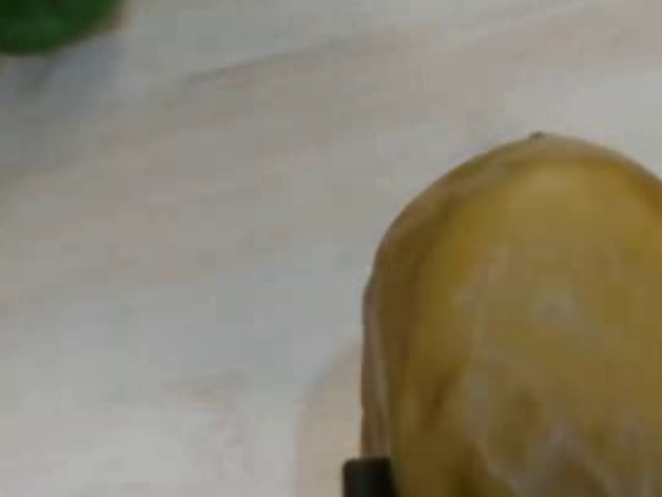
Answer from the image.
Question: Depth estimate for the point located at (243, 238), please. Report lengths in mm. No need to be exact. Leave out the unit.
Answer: 346

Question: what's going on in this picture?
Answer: a close-up of a yellowish-brown, potato-like object on a pale, streaky surface, with a bit of something green in the top left corner.

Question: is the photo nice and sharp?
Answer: no, it's pretty blurry

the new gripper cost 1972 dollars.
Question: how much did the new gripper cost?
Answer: it cost 1972 dollars.

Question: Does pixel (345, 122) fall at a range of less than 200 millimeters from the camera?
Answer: no

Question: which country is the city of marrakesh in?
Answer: marrakesh is in morocco.

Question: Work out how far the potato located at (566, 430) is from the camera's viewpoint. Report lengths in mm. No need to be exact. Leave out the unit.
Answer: 159

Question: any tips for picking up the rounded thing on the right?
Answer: grip it gently around the sides

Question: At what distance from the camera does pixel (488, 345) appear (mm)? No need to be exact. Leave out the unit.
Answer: 164

